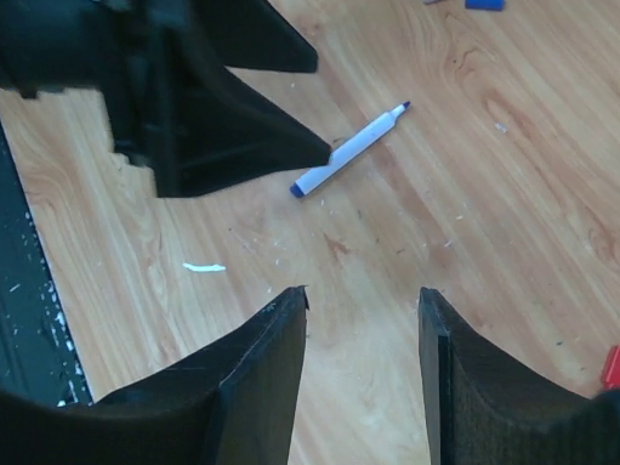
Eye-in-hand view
Q: Would panning the wrist camera slightly right bring the small blue cap at pixel (482, 0) nearer the image centre?
[A] yes
[B] no
A: A
Q: Measuring x from the photo's centre, increasing to the right, is the small blue cap at pixel (482, 0)'s horizontal error negative or positive?
[A] negative
[B] positive
A: B
